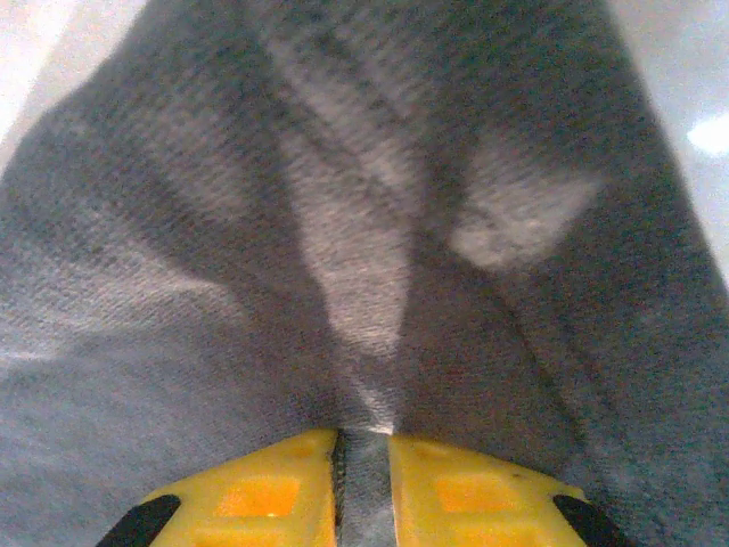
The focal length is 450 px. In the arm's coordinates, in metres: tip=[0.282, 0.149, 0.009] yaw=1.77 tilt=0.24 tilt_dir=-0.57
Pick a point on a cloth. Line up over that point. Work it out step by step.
Cloth: at (373, 215)
Where the gripper would land: (367, 447)
Offset right in the image ≈ 0.000 m
Offset up in the image ≈ 0.053 m
Image right, in the arm's axes = (cos(yaw), sin(yaw)) = (cos(1.77), sin(1.77)) = (-0.198, 0.980)
Image up, in the arm's axes = (-sin(yaw), cos(yaw)) = (-0.980, -0.198)
Move = offset right × image right + offset up × image up = 0.000 × (-0.198, 0.980) + 0.053 × (-0.980, -0.198) = (-0.052, -0.010) m
New position = tip + move = (0.282, 0.149) + (-0.052, -0.010) = (0.230, 0.139) m
Distance to move = √((-0.052)² + (-0.010)²) = 0.053 m
Already lined up (within 0.02 m)? 0.053 ≥ 0.02, so no
